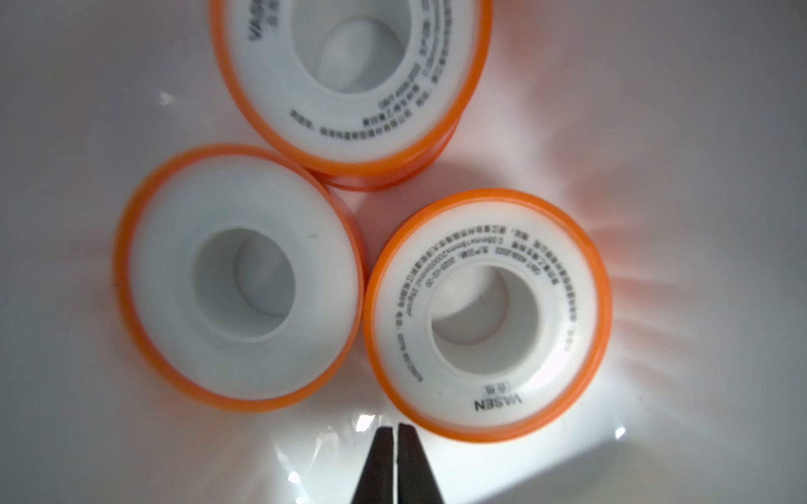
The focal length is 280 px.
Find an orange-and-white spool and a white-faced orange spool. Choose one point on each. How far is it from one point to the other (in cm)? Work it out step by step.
Orange-and-white spool: pixel (351, 79), depth ≈ 9.3 cm
White-faced orange spool: pixel (245, 337), depth ≈ 8.6 cm
Offset across the image ≈ 8.4 cm
Depth offset = 9.3 − 8.6 = 0.7 cm
Total distance = √(offset across the image² + depth offset²) = √(8.4² + 0.7²) = 8.4 cm
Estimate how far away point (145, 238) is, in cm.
8.1
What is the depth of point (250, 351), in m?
0.086
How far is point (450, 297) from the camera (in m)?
0.102
